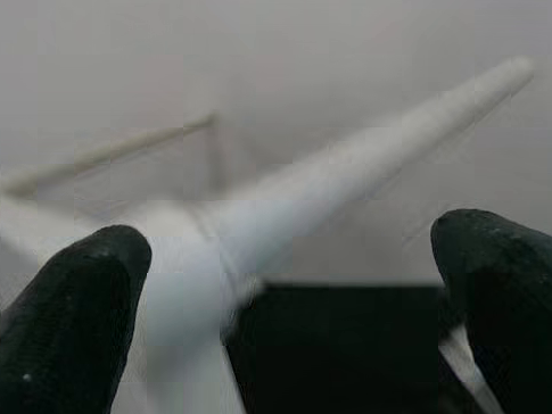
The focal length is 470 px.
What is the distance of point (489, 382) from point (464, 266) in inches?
0.81

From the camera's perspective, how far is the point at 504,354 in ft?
0.27

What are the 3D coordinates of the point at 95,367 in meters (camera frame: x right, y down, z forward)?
(-0.028, 0.025, 0.071)

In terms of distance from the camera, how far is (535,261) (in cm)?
7.1

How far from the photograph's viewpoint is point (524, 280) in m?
0.07

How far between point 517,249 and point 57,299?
71 mm

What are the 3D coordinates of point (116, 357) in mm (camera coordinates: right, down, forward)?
(-28, 26, 81)

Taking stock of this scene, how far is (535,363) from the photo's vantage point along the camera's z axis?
0.243 ft

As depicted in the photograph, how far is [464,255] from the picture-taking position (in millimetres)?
86

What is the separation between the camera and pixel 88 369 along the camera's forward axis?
6.9 cm

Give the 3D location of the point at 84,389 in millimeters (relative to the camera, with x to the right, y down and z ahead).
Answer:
(-28, 27, 68)

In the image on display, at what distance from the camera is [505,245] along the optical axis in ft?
0.25

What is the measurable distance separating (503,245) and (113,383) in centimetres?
7.0

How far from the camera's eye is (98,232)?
9.0cm

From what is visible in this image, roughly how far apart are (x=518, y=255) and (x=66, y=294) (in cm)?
6.9

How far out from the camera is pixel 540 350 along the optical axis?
71mm

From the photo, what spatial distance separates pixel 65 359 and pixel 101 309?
0.01m
